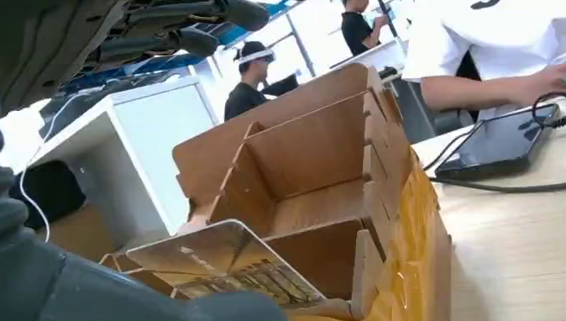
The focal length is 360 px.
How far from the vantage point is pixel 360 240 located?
124 mm

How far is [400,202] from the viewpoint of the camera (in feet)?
0.536

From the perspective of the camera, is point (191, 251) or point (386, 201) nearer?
point (191, 251)

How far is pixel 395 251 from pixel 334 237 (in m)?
0.023

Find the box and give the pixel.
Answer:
[306, 152]

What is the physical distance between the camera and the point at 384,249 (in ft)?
0.432

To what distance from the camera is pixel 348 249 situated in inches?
5.48

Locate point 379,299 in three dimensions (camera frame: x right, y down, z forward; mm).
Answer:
(30, 44, 116)

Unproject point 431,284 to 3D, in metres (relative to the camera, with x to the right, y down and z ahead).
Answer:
(0.065, 0.054, 0.162)

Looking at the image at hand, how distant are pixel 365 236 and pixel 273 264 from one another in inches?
1.43

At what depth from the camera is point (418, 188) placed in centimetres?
19.5

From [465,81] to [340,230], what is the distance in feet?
2.162

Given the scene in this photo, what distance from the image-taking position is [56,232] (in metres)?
0.693

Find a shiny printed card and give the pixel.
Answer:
(225, 266)

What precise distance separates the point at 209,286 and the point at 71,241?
72.3 centimetres

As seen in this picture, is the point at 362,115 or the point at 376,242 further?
the point at 362,115

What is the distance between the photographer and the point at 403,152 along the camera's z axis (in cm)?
19.8

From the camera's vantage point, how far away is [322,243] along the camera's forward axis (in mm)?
142
